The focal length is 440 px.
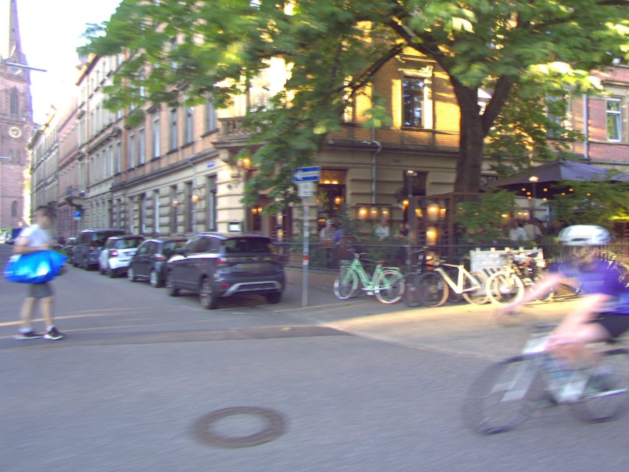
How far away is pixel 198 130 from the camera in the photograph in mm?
18518

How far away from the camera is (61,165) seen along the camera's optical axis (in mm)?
48895

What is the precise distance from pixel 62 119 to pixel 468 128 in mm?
48554

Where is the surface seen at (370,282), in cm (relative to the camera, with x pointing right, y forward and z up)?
(125, 988, -100)

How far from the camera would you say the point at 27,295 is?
649cm

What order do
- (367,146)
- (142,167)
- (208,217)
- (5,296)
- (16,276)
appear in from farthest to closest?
(142,167)
(208,217)
(367,146)
(5,296)
(16,276)

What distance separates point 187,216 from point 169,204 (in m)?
2.18

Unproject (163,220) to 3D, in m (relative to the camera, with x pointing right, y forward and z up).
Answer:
(-7.66, 22.53, 0.76)

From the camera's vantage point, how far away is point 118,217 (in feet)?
98.5

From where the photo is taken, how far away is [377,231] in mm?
11761

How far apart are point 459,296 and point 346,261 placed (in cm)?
260

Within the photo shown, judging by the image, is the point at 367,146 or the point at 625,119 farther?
the point at 625,119

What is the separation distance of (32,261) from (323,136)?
8775mm

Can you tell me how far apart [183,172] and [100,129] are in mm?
17697

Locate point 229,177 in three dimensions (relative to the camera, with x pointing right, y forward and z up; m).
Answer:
(-3.15, 16.50, 2.08)

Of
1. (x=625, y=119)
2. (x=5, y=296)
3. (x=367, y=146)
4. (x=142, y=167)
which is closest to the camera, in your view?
(x=5, y=296)

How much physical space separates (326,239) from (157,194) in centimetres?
1420

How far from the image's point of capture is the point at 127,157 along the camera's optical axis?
1102 inches

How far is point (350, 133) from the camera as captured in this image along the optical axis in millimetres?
16529

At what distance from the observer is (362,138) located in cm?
1654

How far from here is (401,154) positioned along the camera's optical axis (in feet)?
56.9

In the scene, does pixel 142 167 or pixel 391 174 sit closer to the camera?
pixel 391 174

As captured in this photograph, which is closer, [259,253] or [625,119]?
[259,253]
